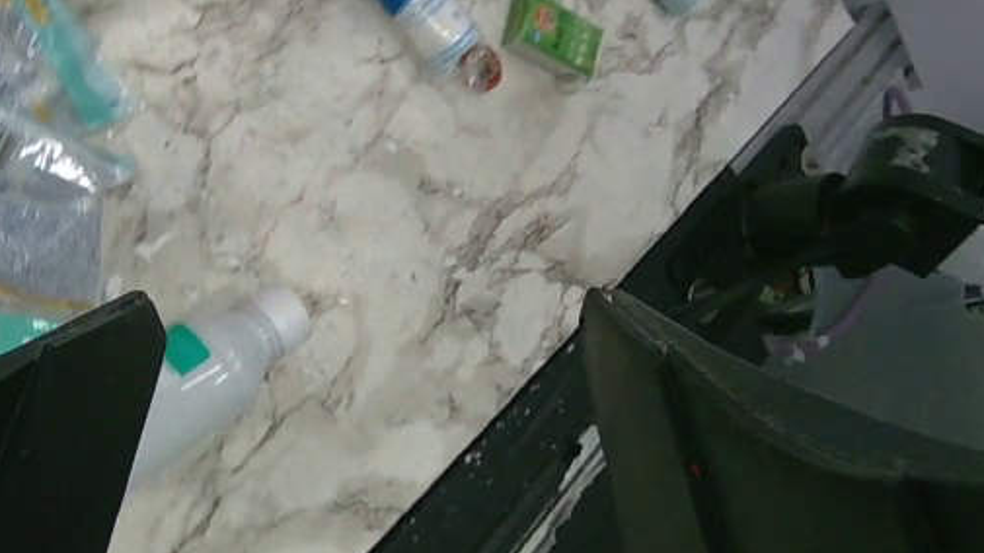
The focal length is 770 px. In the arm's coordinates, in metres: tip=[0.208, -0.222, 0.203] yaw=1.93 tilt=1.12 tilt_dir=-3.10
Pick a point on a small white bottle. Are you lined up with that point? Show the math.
Small white bottle: pixel (219, 357)
Where the gripper would land, going straight down: (125, 315)
Gap right in the image ≈ 0.024 m
Gap up in the image ≈ -0.015 m
Image right, in the arm's axes = (cos(yaw), sin(yaw)) = (cos(1.93), sin(1.93)) = (-0.352, 0.936)
Image up, in the arm's axes = (-sin(yaw), cos(yaw)) = (-0.936, -0.352)
Move = gap right × image right + gap up × image up = 0.024 × (-0.352, 0.936) + (-0.015) × (-0.936, -0.352) = (0.006, 0.028) m
Goal = tip + move = (0.208, -0.222) + (0.006, 0.028) = (0.214, -0.194) m
Distance to move = √(0.006² + 0.028²) = 0.029 m
Lined up (within 0.02 m)? 0.029 ≥ 0.02, so no
